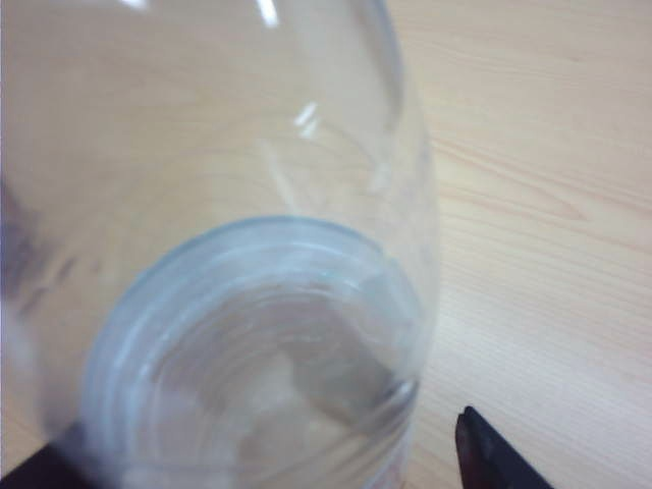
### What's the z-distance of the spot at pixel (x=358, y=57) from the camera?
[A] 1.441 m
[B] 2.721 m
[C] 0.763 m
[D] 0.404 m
D

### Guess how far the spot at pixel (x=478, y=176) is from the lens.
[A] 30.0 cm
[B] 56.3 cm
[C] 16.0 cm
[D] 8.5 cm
A

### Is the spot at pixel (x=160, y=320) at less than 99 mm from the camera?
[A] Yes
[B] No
B

